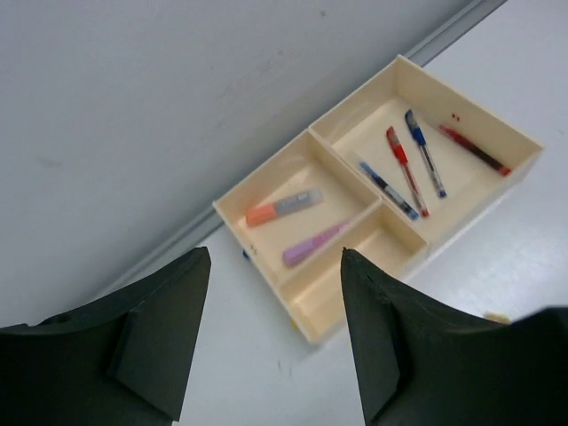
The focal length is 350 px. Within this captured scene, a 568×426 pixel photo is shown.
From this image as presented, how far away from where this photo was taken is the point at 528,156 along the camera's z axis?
39.9cm

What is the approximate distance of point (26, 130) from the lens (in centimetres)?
35.9

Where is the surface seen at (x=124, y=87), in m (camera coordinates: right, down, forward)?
(-0.182, -0.141, 0.386)

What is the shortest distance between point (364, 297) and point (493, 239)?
1.277 ft

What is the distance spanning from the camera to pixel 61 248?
48.6 centimetres

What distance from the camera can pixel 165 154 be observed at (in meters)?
0.48

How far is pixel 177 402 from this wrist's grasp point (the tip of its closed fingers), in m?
0.06

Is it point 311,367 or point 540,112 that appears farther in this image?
point 540,112

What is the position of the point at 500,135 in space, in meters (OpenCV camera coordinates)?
(0.257, -0.094, 0.416)

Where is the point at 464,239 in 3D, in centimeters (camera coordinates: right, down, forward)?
(22.1, 3.2, 43.0)

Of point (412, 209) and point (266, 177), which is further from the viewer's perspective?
point (266, 177)

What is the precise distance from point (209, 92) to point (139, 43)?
0.11m

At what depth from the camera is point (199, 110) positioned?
18.34 inches

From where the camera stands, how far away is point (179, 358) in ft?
0.37

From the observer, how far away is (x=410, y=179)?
47.5cm

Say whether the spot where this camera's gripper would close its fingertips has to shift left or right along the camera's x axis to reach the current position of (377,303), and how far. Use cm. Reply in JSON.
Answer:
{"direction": "right", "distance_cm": 3.0}

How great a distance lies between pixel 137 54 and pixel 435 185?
0.40 meters

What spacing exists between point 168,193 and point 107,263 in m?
0.15

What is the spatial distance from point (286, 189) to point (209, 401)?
30.5 cm

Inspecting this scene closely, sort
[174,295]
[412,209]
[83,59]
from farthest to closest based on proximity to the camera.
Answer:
[412,209]
[83,59]
[174,295]

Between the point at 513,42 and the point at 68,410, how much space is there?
0.67m

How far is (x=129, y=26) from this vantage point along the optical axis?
1.136 ft

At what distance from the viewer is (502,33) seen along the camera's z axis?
0.54 m

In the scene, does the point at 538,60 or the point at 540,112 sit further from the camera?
the point at 538,60

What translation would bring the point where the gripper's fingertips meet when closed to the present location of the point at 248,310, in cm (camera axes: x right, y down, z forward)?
(-4.5, 11.3, 32.3)

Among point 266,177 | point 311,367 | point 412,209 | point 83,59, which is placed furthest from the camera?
point 266,177

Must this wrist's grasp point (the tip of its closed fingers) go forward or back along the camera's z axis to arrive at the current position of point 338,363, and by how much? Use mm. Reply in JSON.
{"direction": "forward", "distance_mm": 264}
